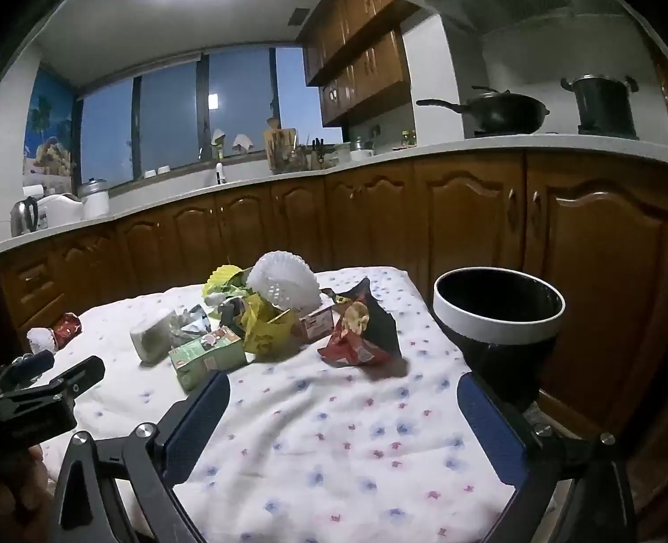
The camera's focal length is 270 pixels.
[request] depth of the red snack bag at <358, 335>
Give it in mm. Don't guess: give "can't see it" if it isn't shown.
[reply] Approx. 238 millimeters.
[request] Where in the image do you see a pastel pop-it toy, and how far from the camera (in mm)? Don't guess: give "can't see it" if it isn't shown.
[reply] can't see it
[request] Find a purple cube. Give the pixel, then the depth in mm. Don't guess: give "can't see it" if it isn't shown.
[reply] can't see it
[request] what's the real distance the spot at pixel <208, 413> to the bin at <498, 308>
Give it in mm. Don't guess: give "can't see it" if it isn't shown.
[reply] Approx. 473 millimeters.
